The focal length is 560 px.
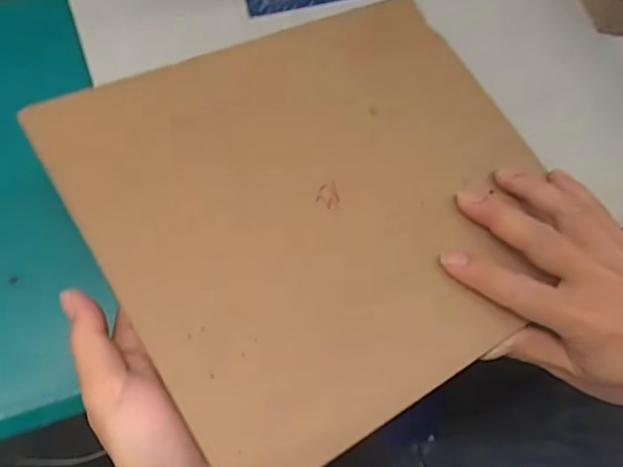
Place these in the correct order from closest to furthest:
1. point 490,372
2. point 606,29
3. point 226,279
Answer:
point 226,279
point 606,29
point 490,372

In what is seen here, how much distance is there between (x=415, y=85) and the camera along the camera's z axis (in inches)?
14.74

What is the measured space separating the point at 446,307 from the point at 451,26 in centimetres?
22.4

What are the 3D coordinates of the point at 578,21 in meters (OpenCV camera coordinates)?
(0.195, -0.154, 0.423)

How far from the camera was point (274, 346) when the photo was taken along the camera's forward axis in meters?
0.278

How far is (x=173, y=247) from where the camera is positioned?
288 millimetres

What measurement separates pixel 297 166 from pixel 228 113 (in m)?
0.052

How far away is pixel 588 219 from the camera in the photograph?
0.327m

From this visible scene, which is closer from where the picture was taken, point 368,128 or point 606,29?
point 368,128

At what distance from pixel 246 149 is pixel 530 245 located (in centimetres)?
17.3

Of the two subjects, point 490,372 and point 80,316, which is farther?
point 490,372

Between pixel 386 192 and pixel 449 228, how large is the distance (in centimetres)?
4.2

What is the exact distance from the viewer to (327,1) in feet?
1.393

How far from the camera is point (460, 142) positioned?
0.365 metres

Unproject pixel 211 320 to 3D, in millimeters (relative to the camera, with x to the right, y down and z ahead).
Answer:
(-50, 44, 274)

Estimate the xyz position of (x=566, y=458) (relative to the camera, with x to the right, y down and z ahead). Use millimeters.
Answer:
(225, 199, 480)

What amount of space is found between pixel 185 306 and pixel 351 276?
0.093 meters

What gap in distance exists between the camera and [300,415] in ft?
0.863

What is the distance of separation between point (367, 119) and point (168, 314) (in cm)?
17.5

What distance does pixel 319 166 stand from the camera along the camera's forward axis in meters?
0.332

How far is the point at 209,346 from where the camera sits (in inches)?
10.54

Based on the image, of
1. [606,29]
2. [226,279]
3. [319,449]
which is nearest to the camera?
[319,449]

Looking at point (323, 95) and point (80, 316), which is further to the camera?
point (323, 95)
